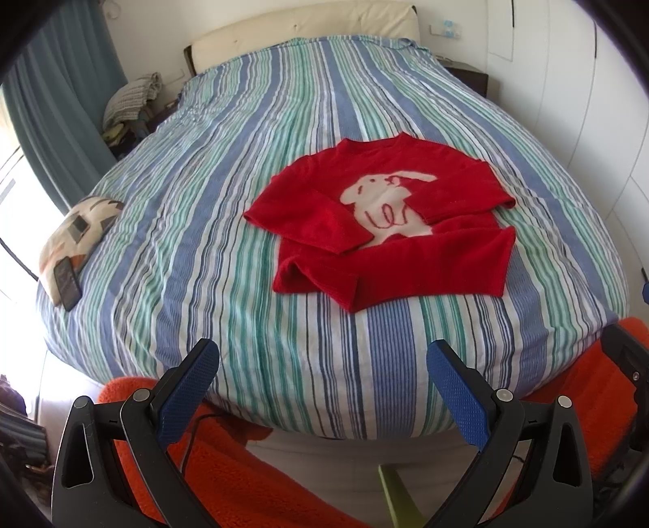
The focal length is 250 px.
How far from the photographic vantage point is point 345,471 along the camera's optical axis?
0.543 m

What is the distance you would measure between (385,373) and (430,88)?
1.027m

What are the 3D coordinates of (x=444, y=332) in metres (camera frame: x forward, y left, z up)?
(0.272, -0.149, -0.074)

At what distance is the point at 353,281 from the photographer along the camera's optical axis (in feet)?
0.991

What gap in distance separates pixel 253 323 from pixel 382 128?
532 millimetres

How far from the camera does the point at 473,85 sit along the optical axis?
1.131m

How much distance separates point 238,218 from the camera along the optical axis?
0.437 m

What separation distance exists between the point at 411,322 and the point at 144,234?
587 mm

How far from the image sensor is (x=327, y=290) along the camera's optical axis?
299 mm

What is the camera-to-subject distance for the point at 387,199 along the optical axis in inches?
15.66

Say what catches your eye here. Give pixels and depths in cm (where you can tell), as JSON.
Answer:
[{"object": "striped bed", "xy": [227, 228], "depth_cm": 42.7}, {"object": "phone", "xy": [67, 282]}, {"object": "patterned cushion", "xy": [77, 228]}, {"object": "red sweater", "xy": [390, 228], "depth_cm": 35.7}]

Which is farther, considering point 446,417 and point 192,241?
point 192,241

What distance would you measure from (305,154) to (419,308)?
0.415 meters

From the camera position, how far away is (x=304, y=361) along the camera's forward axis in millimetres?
292

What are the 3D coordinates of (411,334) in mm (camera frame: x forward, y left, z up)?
(279, -107, -76)

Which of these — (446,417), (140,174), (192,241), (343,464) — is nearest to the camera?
(446,417)

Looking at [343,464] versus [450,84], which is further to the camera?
[450,84]

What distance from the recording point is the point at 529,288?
270 millimetres
